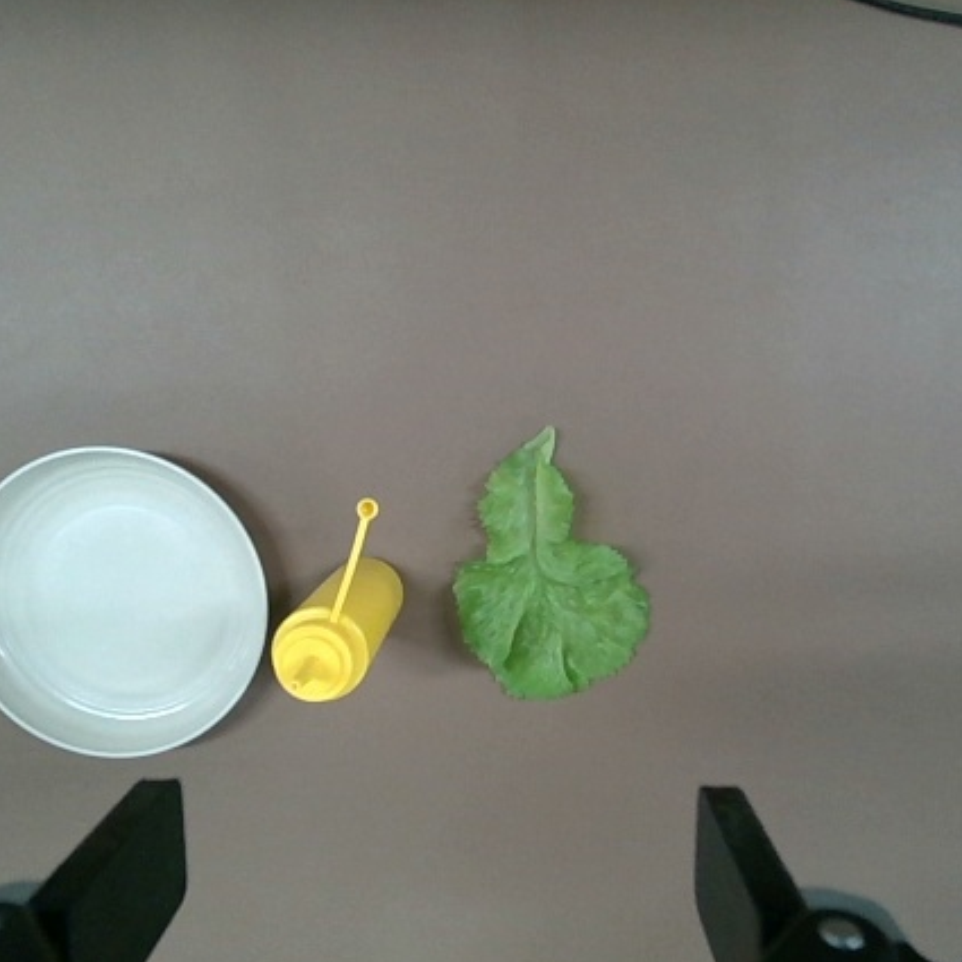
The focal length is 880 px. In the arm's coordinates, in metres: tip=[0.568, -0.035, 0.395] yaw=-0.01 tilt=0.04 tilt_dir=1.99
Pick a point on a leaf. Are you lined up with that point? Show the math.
Leaf: pixel (553, 607)
Spot straight below the gripper: (493, 535)
Error right in the image ≈ 0.036 m
Error up in the image ≈ -0.046 m
Image right, in the arm's axes = (cos(yaw), sin(yaw)) = (cos(-0.01), sin(-0.01)) = (1.000, -0.010)
Image up, in the arm's axes = (-sin(yaw), cos(yaw)) = (0.010, 1.000)
Move = error right * image right + error up * image up = 0.036 * (1.000, -0.010) + (-0.046) * (0.010, 1.000) = (0.036, -0.046) m
Target = tip + move = (0.568, -0.035) + (0.036, -0.046) = (0.604, -0.081) m
Length of the move = sqrt(0.036^2 + (-0.046)^2) = 0.058 m
Lined up (within 0.02 m)? 0.058 >= 0.02, so no
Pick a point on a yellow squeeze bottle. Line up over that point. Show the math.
Yellow squeeze bottle: pixel (327, 643)
Spot straight below the gripper: (493, 535)
Error right in the image ≈ -0.076 m
Error up in the image ≈ -0.032 m
Image right, in the arm's axes = (cos(yaw), sin(yaw)) = (cos(-0.01), sin(-0.01)) = (1.000, -0.010)
Image up, in the arm's axes = (-sin(yaw), cos(yaw)) = (0.010, 1.000)
Move = error right * image right + error up * image up = -0.076 * (1.000, -0.010) + (-0.032) * (0.010, 1.000) = (-0.076, -0.031) m
Target = tip + move = (0.568, -0.035) + (-0.076, -0.031) = (0.492, -0.066) m
Length of the move = sqrt((-0.076)^2 + (-0.031)^2) = 0.082 m
Lined up before the move (within 0.02 m)? 0.082 >= 0.02, so no
